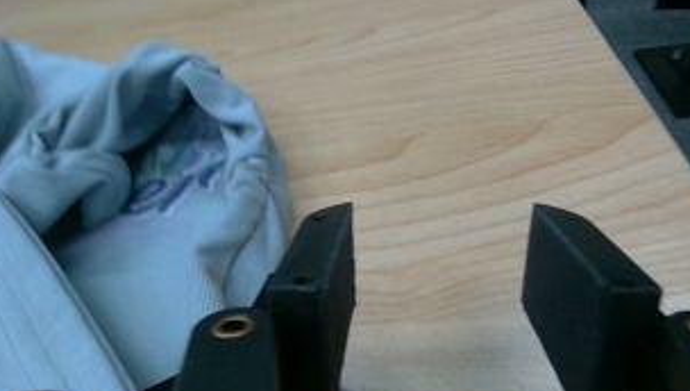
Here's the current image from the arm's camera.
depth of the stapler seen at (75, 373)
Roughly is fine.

no stapler visible

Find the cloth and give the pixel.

(82, 214)

